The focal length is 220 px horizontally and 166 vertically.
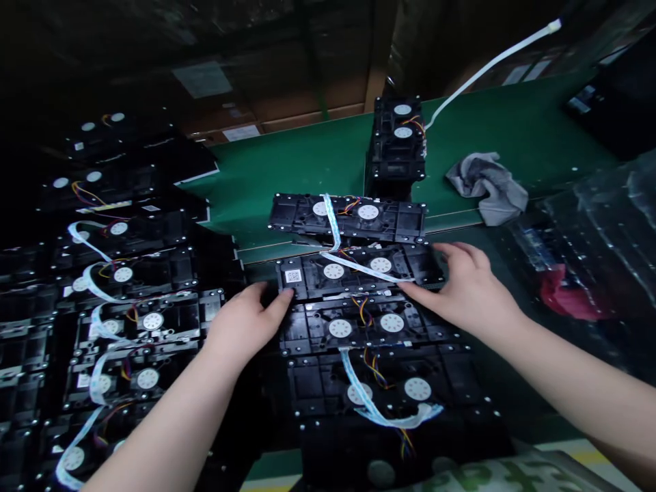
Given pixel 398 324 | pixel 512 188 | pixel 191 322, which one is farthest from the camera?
pixel 512 188

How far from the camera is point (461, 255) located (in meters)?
0.240

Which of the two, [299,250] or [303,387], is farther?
[299,250]

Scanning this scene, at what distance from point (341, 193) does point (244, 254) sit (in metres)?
0.273

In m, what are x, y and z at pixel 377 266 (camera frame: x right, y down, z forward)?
(0.056, 0.032, 0.254)

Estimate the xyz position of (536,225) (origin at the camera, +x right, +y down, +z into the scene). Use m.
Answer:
(0.354, -0.047, 0.384)

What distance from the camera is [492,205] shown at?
0.427 metres

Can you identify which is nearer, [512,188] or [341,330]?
[341,330]

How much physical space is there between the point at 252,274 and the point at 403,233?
12.65 inches

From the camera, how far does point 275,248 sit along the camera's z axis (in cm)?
45.9

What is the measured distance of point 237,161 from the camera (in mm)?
536

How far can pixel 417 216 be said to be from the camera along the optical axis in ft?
0.953

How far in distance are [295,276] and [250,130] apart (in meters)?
0.639

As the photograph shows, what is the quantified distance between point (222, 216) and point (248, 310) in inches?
13.94

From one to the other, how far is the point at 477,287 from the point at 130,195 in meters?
0.506

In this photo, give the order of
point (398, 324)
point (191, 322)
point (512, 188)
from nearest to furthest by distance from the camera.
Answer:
point (398, 324) < point (191, 322) < point (512, 188)

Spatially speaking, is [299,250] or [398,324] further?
[299,250]

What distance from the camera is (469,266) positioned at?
229 mm

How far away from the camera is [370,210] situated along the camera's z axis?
26.1 cm

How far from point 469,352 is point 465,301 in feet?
0.348

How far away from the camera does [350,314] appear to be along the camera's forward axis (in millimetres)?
254

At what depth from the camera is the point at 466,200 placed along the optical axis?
458mm

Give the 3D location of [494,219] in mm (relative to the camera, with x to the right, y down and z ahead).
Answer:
(316, -67, 425)
